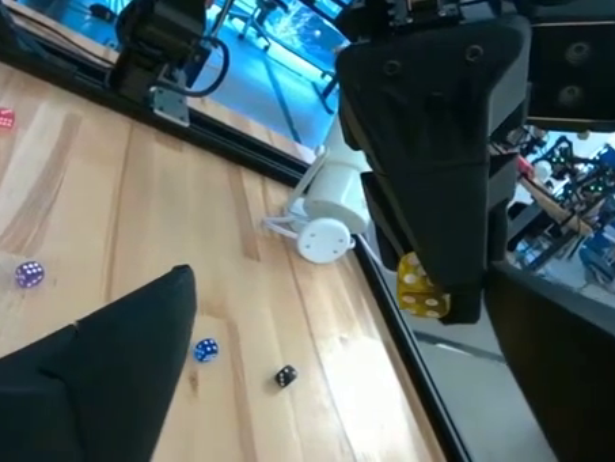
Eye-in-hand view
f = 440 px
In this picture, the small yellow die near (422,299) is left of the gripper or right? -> Right
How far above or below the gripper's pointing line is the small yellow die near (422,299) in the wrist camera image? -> Down: 0.7 centimetres
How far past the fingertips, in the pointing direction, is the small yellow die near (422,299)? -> Approximately 0.8 centimetres
